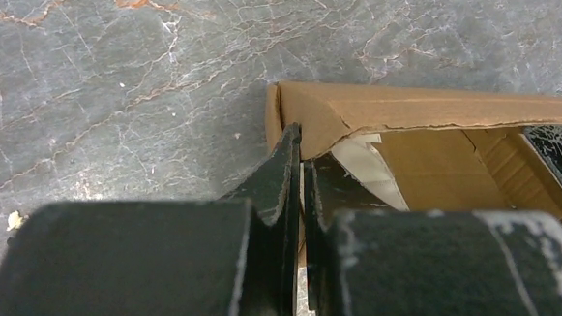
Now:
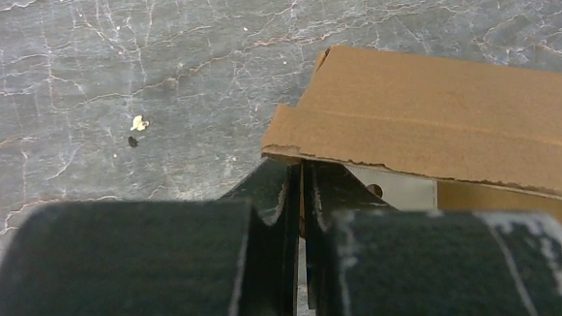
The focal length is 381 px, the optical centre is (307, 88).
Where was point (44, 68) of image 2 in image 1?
out of view
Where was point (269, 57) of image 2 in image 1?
[155, 112]
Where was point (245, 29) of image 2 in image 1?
[121, 85]
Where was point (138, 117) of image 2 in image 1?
[14, 214]
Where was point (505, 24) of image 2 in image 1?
[380, 34]
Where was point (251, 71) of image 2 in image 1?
[138, 131]
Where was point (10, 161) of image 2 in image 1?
out of view
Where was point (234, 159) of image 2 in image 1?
hidden
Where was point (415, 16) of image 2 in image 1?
[298, 40]
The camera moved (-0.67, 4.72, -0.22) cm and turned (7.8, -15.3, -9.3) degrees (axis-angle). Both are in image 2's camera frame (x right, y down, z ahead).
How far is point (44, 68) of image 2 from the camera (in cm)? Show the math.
Match in image 1: out of view, so can't triangulate
Depth: about 19.6 cm
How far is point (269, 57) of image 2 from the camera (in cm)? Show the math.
Match in image 1: (155, 112)
Lens distortion: small
Corrected for the turn = (155, 112) rotated by (-7.8, 15.3, 9.3) degrees = (257, 146)
Parallax in y = 146 - 57 = 89 px
Pixels from centre = 146 - 88 = 58 px
Depth = (focal length * move down - pixels from centre * move ahead) / parallax = (381 * 4.72 - 58 * (-0.22)) / 89 = (1798.32 - (-12.76)) / 89 = 1811.08 / 89 = 20.3 cm
